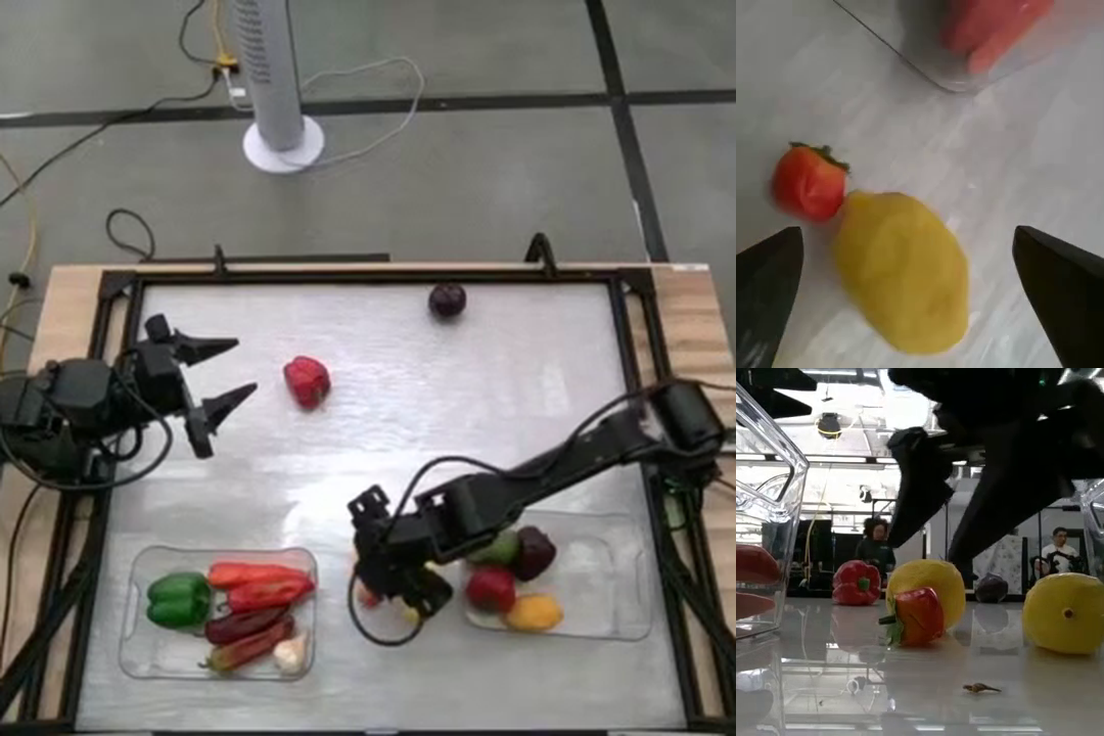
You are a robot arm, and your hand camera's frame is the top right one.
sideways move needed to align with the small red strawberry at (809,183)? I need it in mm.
left: 36
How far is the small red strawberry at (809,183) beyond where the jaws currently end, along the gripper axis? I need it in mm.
23
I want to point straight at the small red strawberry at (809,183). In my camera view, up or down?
up
